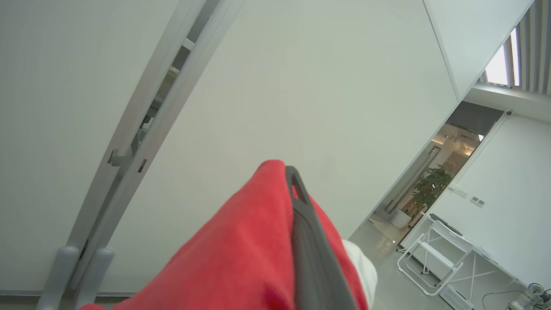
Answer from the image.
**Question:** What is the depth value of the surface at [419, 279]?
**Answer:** approximately 93.9 inches

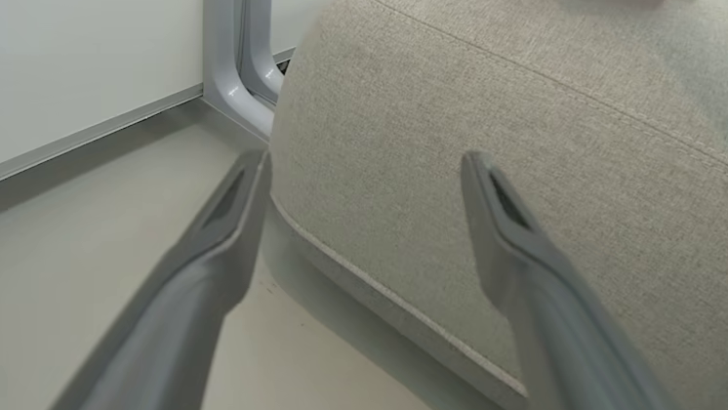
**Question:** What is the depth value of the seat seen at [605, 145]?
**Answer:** approximately 11.0 inches

